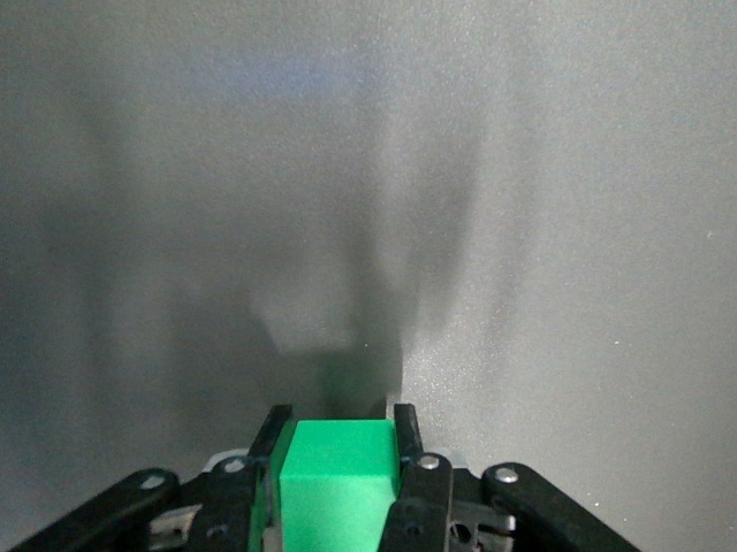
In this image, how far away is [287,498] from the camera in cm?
12.1

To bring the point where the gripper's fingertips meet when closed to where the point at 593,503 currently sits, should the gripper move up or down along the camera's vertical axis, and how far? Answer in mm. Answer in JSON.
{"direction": "down", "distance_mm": 35}

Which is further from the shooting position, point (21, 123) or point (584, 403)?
point (584, 403)

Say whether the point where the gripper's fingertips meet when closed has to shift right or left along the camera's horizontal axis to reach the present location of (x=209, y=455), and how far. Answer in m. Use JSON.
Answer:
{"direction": "left", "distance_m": 0.054}

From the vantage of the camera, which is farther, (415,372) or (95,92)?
(415,372)

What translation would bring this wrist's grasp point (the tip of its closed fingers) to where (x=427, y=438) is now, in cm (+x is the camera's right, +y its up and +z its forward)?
(3.3, -0.1, 1.4)

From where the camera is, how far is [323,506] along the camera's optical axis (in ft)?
0.40

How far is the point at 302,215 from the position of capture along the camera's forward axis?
0.487 ft

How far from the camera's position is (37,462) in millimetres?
173

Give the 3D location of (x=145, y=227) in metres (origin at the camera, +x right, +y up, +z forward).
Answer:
(-0.075, 0.018, 0.147)

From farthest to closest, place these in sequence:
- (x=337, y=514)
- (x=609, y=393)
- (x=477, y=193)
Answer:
(x=609, y=393) → (x=477, y=193) → (x=337, y=514)

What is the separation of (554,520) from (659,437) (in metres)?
0.12

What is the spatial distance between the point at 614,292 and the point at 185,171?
15.5 cm

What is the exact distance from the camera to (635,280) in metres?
0.16

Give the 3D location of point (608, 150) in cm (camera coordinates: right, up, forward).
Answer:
(7.8, 4.3, 14.6)

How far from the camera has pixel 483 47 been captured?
0.14 m

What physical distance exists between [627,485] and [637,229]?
11.4 cm

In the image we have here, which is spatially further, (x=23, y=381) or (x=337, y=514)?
(x=23, y=381)

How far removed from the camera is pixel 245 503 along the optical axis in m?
0.10

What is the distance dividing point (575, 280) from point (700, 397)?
0.08 m

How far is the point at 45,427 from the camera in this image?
0.552 feet

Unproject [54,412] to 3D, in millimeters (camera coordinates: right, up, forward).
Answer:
(-120, -50, 166)

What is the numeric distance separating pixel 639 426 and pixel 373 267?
0.13 meters

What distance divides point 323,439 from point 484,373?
68 millimetres

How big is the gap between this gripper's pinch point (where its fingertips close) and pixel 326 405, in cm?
1.8

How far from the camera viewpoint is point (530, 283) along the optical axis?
0.16 meters

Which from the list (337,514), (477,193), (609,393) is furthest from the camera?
(609,393)
